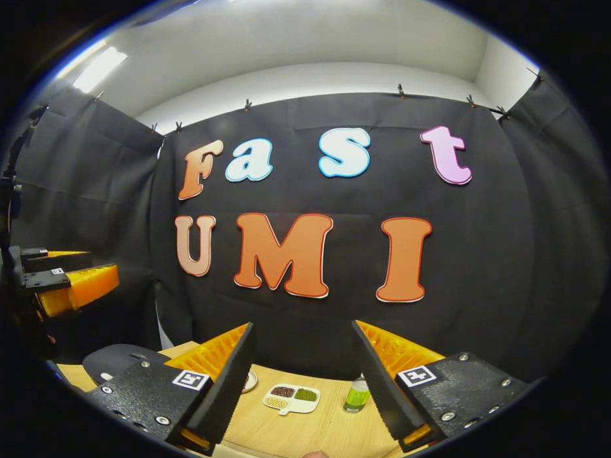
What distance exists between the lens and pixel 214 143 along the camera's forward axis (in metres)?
0.911

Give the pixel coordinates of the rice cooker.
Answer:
(115,360)

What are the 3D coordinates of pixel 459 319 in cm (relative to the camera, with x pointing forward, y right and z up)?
(49.2, 51.4, -33.6)

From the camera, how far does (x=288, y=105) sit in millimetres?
838

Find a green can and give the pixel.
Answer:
(357, 393)

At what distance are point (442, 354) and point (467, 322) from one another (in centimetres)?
15.2

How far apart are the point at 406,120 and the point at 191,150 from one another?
1.082 m

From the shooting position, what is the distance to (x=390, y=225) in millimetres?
628

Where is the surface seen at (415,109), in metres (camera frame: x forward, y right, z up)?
(0.681, 0.486, 0.594)

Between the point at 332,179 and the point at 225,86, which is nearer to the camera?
the point at 332,179

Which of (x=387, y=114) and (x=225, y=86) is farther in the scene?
(x=225, y=86)

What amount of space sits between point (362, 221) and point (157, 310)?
3.886 ft

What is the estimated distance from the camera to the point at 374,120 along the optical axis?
719 mm

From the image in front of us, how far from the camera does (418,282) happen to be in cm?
57.0

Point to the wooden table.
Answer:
(311, 430)

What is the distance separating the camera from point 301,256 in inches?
27.40

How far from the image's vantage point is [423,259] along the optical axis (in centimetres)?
57.9

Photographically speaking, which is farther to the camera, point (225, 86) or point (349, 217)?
point (225, 86)

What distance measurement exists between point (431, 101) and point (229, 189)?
3.419 ft

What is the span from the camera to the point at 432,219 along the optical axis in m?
0.593
